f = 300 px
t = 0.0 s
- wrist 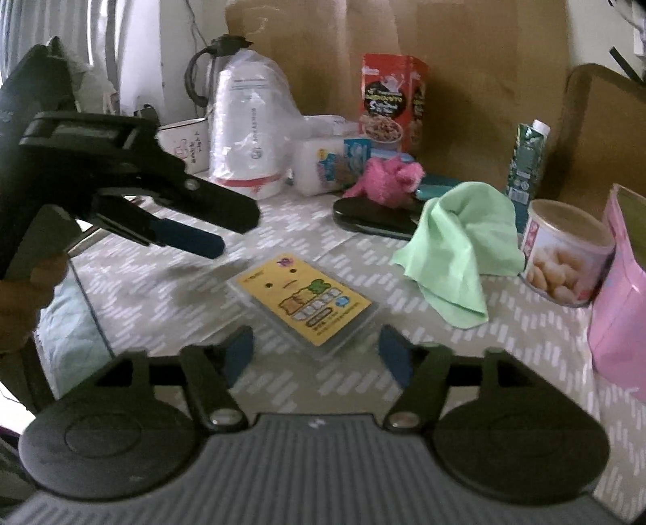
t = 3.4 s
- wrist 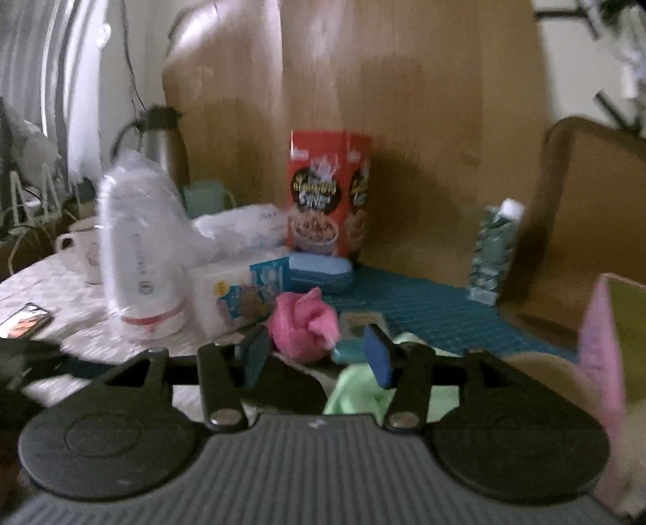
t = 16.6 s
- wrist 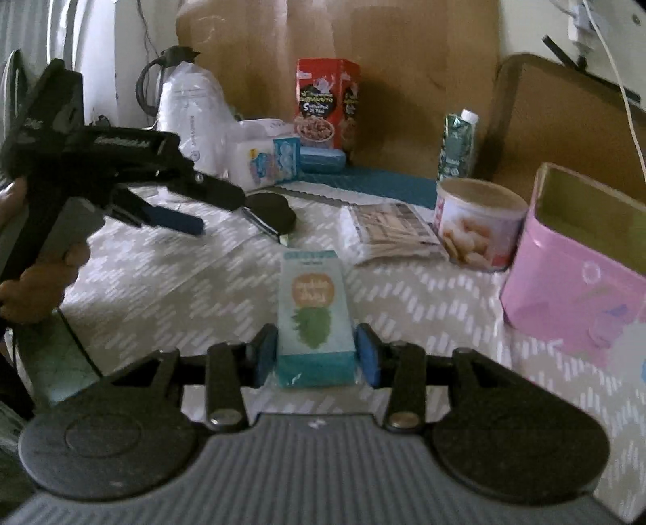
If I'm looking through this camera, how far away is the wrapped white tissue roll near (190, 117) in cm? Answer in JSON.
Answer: {"answer_cm": 30.7}
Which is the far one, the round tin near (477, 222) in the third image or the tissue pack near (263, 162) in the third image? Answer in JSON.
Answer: {"answer": "tissue pack"}
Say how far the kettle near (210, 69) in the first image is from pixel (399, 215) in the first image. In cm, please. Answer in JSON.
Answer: {"answer_cm": 55.4}
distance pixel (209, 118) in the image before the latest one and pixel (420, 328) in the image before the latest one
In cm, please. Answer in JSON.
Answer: {"answer_cm": 57.5}
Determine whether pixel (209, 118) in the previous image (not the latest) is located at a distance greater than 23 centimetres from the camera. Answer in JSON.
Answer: {"answer": true}
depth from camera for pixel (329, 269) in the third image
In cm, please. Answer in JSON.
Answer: {"answer_cm": 16.8}
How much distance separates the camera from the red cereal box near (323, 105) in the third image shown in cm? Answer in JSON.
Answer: {"answer_cm": 43.9}
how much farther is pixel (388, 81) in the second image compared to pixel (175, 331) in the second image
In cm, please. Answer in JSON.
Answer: {"answer_cm": 11.5}
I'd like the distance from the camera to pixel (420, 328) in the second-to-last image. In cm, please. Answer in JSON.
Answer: {"answer_cm": 25.9}
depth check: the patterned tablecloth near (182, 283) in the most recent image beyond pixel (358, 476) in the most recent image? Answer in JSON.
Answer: {"answer": true}
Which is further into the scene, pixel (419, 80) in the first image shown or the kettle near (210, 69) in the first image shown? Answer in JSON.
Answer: {"answer": "kettle near (210, 69) in the first image shown"}
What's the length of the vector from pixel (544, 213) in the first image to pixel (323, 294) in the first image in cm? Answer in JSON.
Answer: {"answer_cm": 18.5}
